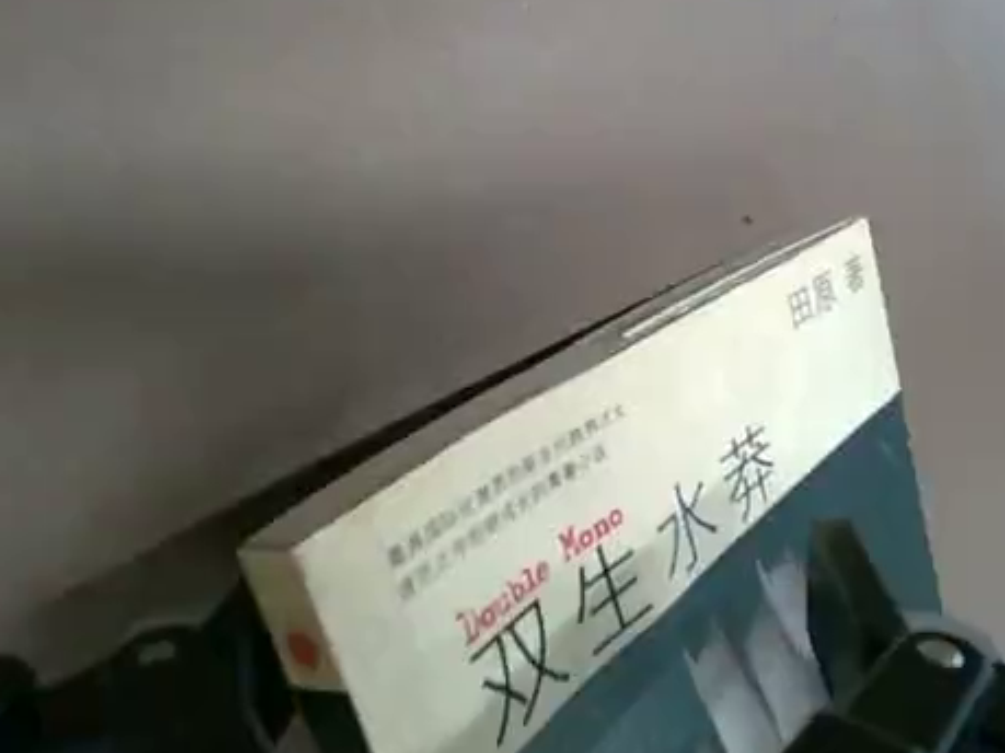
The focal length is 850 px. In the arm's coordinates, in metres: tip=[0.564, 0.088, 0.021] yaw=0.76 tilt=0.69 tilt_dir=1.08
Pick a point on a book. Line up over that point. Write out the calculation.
Book: pixel (647, 535)
Spot straight below the gripper: (583, 534)
Gap right in the image ≈ 0.012 m
Gap up in the image ≈ 0.000 m
Image right, in the arm's axes = (cos(yaw), sin(yaw)) = (cos(0.76), sin(0.76)) = (0.725, 0.689)
Image up, in the arm's axes = (-sin(yaw), cos(yaw)) = (-0.689, 0.725)
Move = gap right × image right + gap up × image up = 0.012 × (0.725, 0.689) + 0.000 × (-0.689, 0.725) = (0.009, 0.008) m
Goal = tip + move = (0.564, 0.088) + (0.009, 0.008) = (0.573, 0.096) m
Length of the move = √(0.009² + 0.008²) = 0.012 m
Lined up before the move (within 0.02 m)? 0.012 < 0.02, so yes
